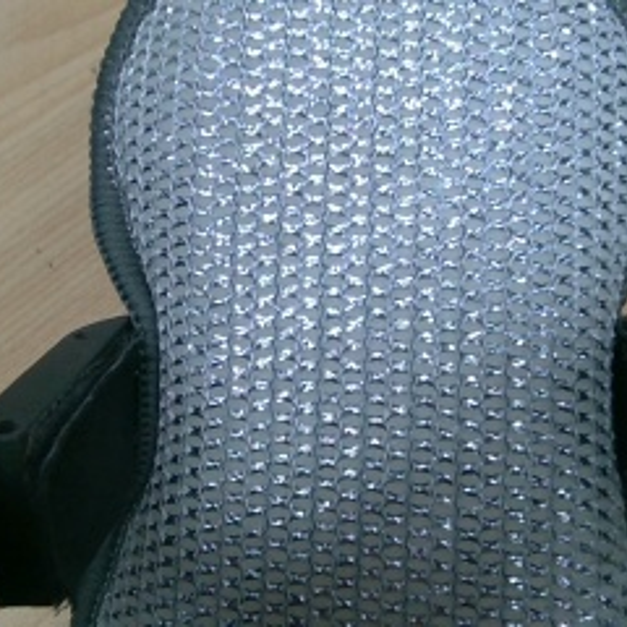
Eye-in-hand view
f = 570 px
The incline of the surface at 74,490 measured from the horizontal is 90 degrees.
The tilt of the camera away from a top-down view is 12 degrees.
